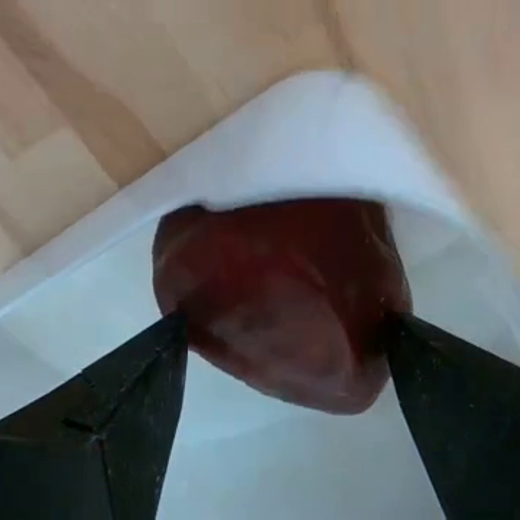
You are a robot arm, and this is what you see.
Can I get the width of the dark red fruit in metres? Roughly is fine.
about 0.06 m
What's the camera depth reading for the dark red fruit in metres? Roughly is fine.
about 0.10 m
